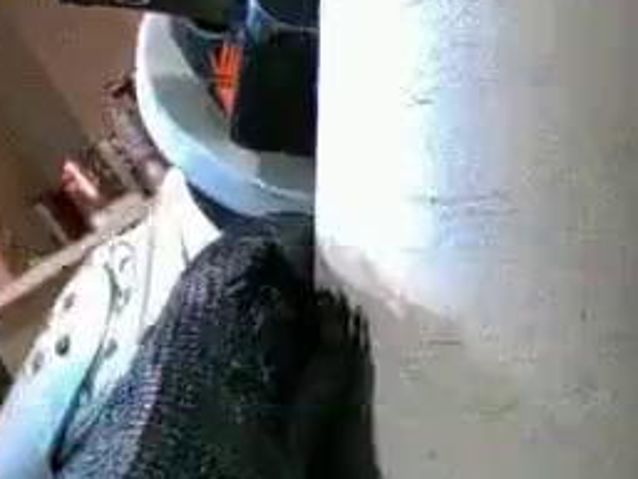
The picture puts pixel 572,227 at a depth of 8.3 centimetres.
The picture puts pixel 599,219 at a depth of 8.3 centimetres.
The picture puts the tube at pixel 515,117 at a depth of 8.4 centimetres.
